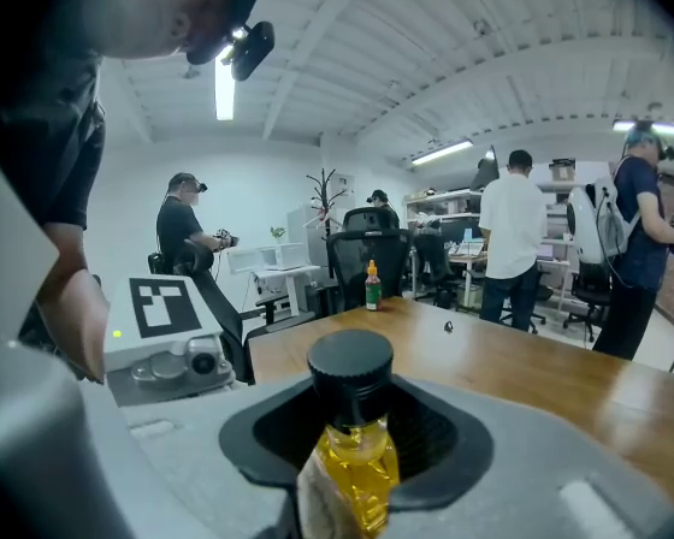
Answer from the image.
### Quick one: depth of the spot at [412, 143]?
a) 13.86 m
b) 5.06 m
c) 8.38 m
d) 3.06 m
d

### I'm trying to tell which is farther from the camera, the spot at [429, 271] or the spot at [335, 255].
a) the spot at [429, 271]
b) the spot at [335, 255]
a

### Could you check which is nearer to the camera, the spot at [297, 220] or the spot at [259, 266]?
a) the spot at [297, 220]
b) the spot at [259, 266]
b

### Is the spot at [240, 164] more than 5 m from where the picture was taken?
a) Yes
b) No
b

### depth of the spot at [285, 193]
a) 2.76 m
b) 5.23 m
a

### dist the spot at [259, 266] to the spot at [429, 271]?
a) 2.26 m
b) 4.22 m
a

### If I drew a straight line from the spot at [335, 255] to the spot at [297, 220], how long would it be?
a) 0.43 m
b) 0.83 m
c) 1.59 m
c

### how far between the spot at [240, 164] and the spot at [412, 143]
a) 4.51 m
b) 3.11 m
b

